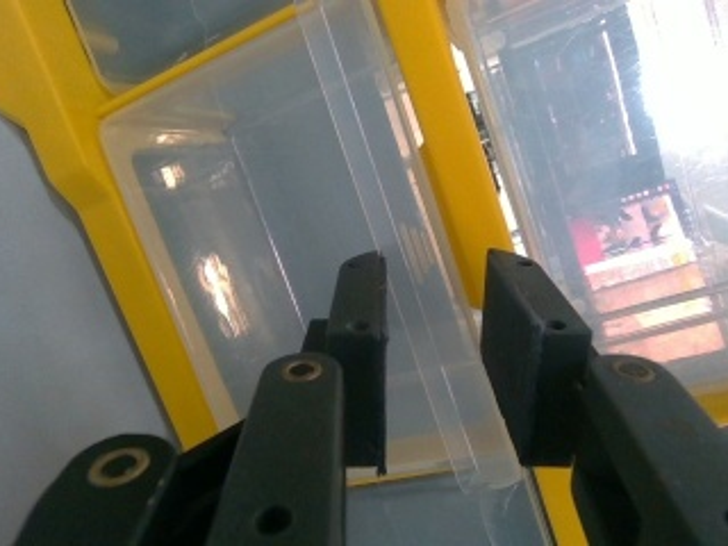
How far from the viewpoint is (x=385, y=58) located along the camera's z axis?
3.62 inches

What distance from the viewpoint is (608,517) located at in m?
0.063

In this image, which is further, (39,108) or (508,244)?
(39,108)

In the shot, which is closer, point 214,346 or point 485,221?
point 485,221

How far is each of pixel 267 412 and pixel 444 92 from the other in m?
0.080

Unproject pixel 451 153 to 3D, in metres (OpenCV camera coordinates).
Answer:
(0.020, -0.027, 0.111)

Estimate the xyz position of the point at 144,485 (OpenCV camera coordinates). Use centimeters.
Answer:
(-2.4, 2.3, 5.4)

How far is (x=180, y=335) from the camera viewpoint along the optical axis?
0.145 m

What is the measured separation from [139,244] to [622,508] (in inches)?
5.16

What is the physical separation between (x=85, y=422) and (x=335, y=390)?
10.6 centimetres

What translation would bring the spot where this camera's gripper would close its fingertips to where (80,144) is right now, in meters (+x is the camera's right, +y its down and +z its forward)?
(-0.089, -0.040, 0.022)

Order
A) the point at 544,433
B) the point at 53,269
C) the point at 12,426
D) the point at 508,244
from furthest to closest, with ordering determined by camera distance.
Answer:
the point at 53,269 > the point at 12,426 > the point at 508,244 > the point at 544,433

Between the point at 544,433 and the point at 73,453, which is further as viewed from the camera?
the point at 73,453

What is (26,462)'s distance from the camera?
124 millimetres

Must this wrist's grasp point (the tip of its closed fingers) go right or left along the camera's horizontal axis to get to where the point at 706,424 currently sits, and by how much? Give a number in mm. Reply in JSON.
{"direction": "right", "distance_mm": 27}

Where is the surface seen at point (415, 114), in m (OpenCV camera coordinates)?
(0.011, -0.033, 0.101)

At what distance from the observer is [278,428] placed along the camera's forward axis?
59mm

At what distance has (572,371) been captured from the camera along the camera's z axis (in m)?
0.074

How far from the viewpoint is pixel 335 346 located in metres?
0.077

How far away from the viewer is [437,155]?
111 mm

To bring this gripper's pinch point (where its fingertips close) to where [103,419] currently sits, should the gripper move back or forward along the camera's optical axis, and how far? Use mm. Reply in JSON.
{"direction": "forward", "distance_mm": 33}

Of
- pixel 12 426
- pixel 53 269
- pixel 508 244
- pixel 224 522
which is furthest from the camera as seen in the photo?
pixel 53 269

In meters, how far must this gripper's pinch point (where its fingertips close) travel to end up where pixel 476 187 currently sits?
0.028

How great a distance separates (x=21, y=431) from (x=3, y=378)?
0.014m

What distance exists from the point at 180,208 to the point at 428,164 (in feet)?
0.285

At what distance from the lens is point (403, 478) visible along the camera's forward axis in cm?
13.8
